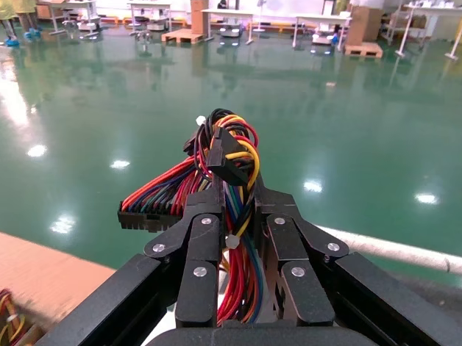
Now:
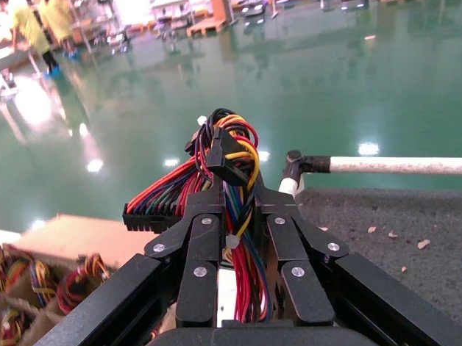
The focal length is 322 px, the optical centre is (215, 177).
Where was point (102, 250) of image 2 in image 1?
[15, 284]
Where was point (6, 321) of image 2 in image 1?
out of view
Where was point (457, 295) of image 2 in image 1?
out of view
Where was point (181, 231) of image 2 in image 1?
on the gripper
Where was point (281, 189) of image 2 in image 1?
hidden
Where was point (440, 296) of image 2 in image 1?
out of view
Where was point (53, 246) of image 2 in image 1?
out of view
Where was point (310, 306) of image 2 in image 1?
on the gripper
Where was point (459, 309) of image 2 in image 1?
out of view
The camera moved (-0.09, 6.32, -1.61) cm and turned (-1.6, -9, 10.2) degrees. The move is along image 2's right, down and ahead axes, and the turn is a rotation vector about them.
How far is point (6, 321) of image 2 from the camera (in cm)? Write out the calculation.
In image 1: out of view, so can't triangulate
Estimated depth ≈ 43.1 cm
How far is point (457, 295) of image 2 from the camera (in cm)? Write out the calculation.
In image 1: out of view, so can't triangulate
Estimated depth ≈ 39.0 cm
